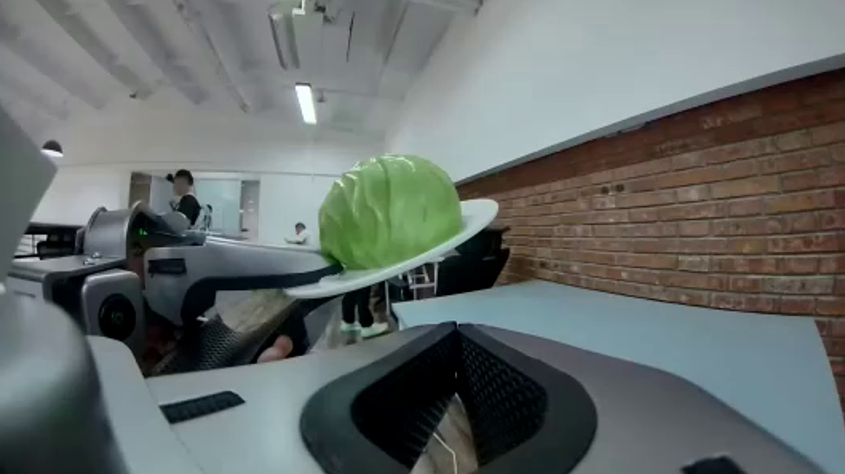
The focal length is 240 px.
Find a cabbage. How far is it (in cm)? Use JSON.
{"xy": [390, 208], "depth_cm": 12.4}
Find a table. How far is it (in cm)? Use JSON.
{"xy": [663, 329], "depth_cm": 49.3}
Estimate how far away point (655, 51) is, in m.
0.58
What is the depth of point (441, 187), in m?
0.14
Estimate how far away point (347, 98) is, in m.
3.38
